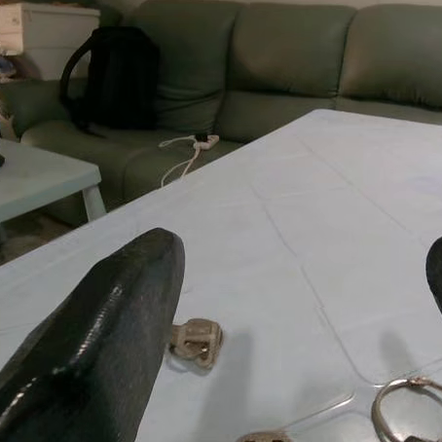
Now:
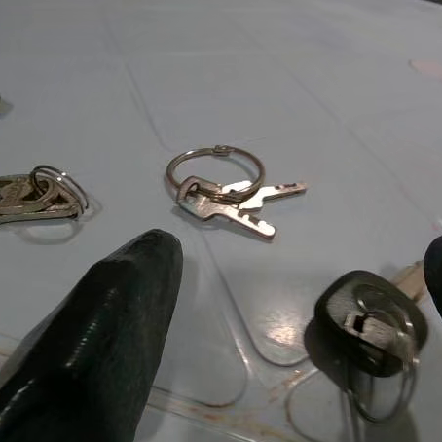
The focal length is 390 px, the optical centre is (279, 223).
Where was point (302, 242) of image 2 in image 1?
out of view
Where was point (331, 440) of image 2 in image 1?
out of view
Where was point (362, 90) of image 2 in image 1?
out of view
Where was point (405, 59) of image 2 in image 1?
out of view
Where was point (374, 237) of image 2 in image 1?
out of view
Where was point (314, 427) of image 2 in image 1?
out of view
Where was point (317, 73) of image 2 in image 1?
out of view
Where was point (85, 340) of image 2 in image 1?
on the gripper
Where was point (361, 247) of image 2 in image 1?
out of view
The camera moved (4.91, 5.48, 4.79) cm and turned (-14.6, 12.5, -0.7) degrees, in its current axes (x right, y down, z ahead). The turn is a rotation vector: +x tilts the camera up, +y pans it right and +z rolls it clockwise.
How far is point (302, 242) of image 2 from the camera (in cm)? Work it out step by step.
Same point in image 1: out of view, so can't triangulate
Estimated depth ≈ 14.4 cm
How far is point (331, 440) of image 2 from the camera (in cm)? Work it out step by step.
Same point in image 1: out of view, so can't triangulate
Estimated depth ≈ 9.7 cm
